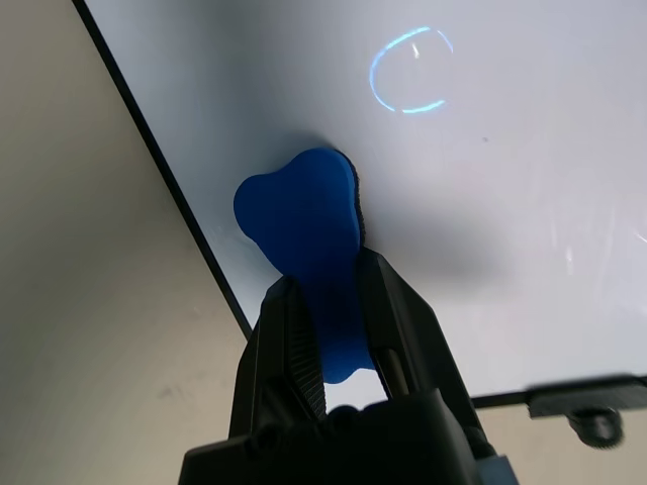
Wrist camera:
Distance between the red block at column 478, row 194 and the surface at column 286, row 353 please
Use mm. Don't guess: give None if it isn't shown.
None
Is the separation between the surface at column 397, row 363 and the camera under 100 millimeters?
Yes.
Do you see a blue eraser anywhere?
Yes.
